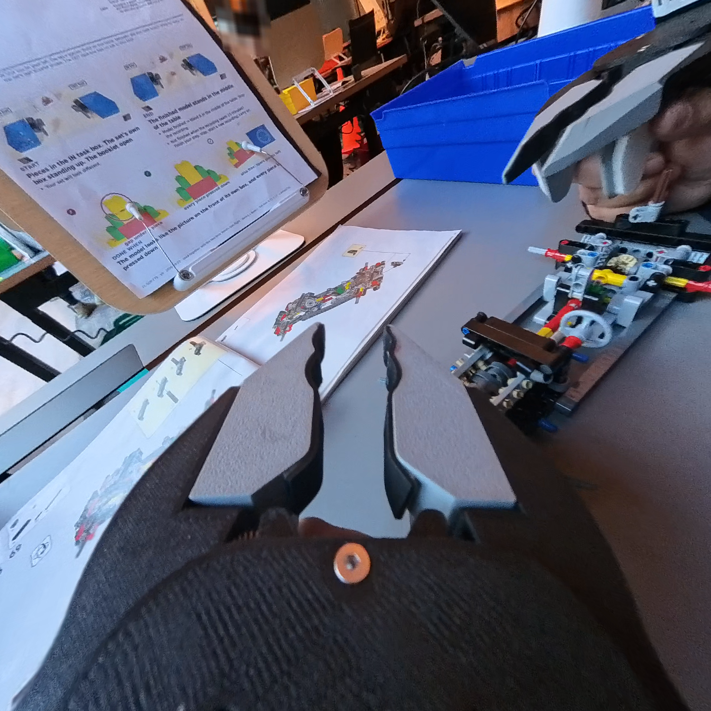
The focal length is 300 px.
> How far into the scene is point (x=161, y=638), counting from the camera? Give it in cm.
Around 4.2 cm.
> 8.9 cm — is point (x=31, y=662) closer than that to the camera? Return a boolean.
False
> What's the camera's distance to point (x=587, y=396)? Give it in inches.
Around 7.0 in.
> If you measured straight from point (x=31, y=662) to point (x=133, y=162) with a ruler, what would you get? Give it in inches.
Around 16.8 in.
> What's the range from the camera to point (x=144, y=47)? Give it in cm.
Around 34.2 cm.
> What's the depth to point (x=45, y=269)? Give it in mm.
Around 1232 mm.
